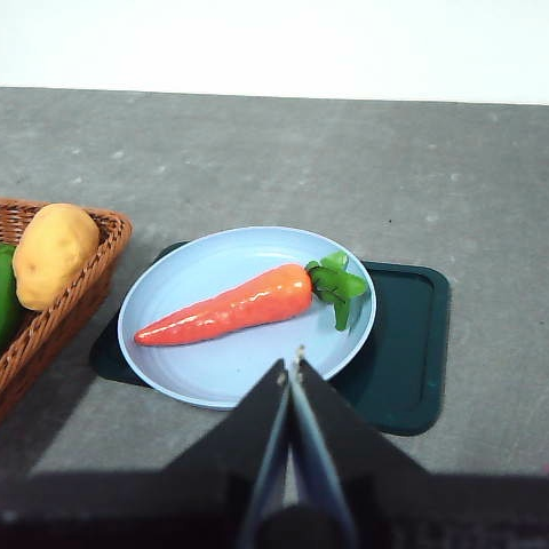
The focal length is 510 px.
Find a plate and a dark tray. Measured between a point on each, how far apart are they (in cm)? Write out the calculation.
Plate: pixel (208, 374), depth ≈ 38.0 cm
Dark tray: pixel (391, 382), depth ≈ 36.7 cm
Gap across the image ≈ 13.2 cm
Depth gap = 38.0 - 36.7 = 1.3 cm
Straight-line distance = sqrt(gap across the image^2 + depth gap^2) = sqrt(13.2^2 + 1.3^2) = 13.3 cm
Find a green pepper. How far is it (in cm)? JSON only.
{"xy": [5, 311], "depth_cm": 40.0}
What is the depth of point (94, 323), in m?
0.443
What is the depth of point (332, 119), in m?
0.721
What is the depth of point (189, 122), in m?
0.748
